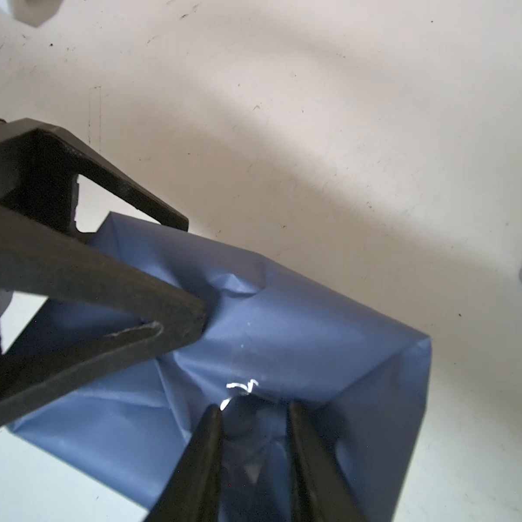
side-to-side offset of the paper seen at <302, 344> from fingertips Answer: Right 1.7 centimetres
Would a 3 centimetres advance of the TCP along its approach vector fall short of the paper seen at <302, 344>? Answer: Nope
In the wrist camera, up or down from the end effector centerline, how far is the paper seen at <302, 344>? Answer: Up 1.8 centimetres
